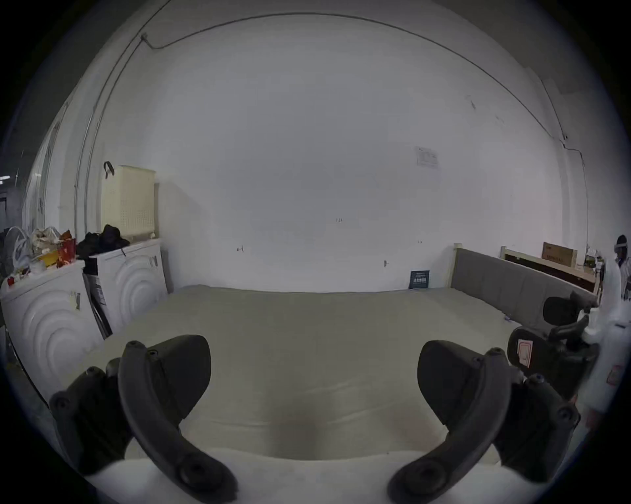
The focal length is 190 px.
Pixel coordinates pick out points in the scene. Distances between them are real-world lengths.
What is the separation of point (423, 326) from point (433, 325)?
2.28 inches

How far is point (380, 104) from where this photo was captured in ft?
3.30

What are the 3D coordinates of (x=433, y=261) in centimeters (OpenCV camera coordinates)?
(90.7, 6.9, 125.0)

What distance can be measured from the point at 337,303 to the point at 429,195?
1.00 m

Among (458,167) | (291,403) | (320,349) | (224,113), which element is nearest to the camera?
(291,403)

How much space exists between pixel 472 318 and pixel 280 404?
0.98 metres

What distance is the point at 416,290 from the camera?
1195 millimetres

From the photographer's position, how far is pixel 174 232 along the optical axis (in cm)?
110.2

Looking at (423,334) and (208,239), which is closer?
(423,334)

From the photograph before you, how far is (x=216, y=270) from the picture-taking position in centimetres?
117.2

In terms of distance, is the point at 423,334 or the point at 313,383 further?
the point at 423,334

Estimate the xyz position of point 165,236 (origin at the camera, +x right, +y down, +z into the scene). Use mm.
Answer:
(-1128, -125, 1100)

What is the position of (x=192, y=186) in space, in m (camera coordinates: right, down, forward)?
(-0.854, -0.455, 1.052)

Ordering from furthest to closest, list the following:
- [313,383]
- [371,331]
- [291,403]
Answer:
[371,331]
[313,383]
[291,403]

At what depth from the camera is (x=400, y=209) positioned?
3.819 feet

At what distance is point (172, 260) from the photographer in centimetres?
113.7

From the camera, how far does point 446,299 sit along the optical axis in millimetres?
988

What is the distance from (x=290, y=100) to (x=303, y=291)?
131.9 cm

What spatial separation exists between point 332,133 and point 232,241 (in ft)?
3.16

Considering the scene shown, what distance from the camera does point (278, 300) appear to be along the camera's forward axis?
1032 millimetres

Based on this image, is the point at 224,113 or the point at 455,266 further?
the point at 455,266

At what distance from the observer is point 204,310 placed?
819 mm

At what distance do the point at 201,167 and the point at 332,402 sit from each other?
56.25 inches
